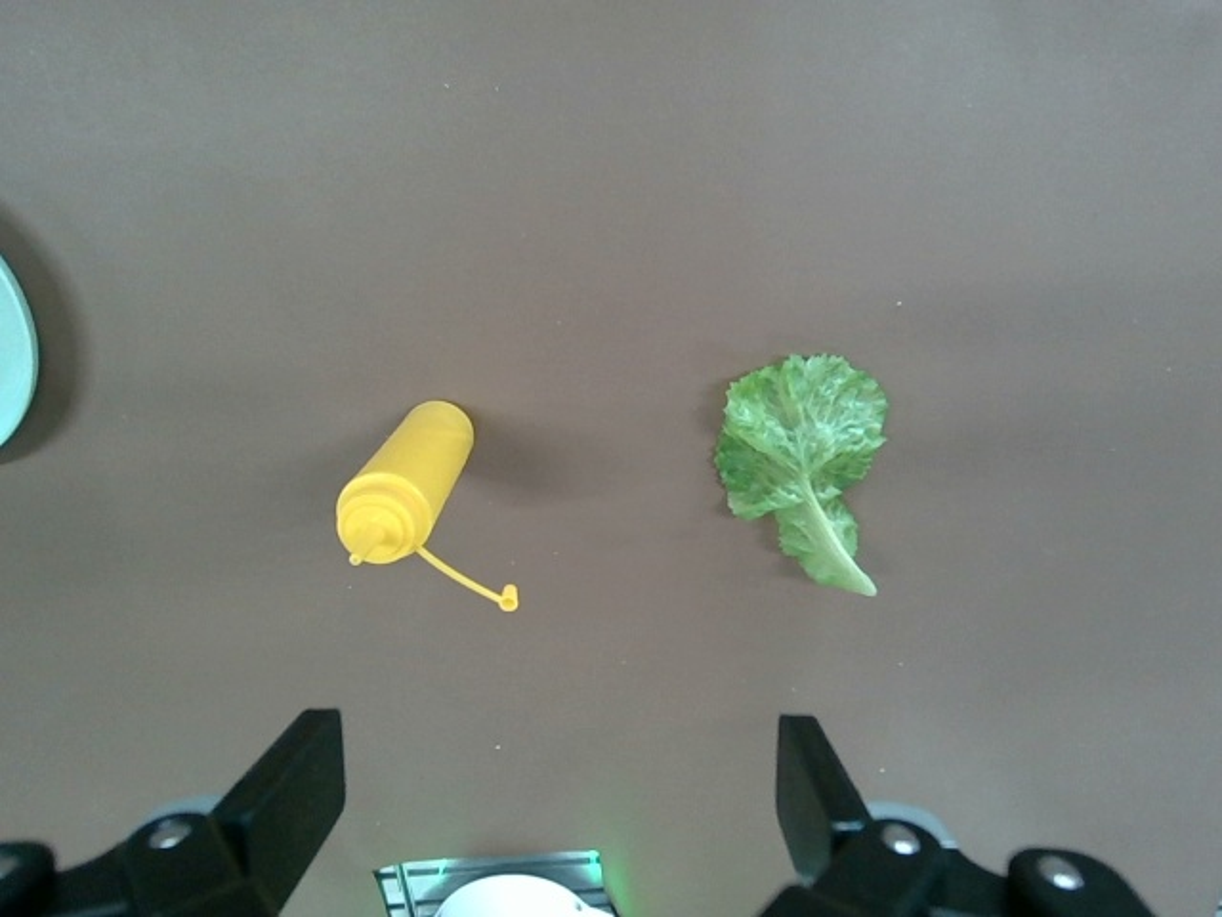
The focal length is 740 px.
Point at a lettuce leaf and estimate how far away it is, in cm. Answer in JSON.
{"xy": [799, 440], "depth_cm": 48.4}
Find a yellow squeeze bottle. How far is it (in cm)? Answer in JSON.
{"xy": [388, 507], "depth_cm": 35.5}
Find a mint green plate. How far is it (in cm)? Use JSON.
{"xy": [20, 342], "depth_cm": 45.3}
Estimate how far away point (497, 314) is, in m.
0.469
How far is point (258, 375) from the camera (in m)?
0.480
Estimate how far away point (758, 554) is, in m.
0.537
